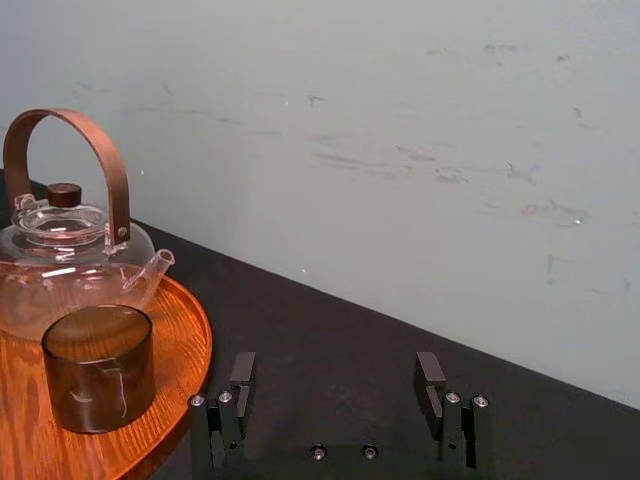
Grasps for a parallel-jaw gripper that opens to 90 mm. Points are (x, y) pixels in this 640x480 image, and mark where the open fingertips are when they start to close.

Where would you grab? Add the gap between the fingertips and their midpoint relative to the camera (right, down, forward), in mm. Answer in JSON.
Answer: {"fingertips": [[24, 384], [168, 356]], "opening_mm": 88, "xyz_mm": [-154, 86, 273]}

